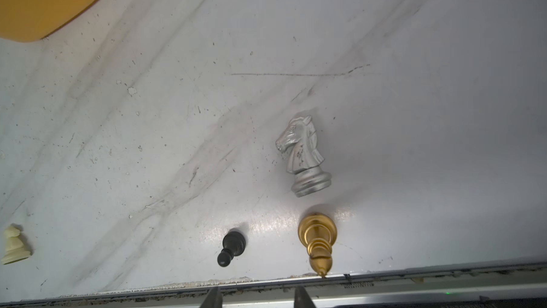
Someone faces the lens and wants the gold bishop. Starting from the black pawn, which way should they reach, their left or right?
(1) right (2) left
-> 2
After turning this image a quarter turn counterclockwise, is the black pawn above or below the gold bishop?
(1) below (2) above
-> 1
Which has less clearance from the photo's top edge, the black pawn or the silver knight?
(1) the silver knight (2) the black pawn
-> 1
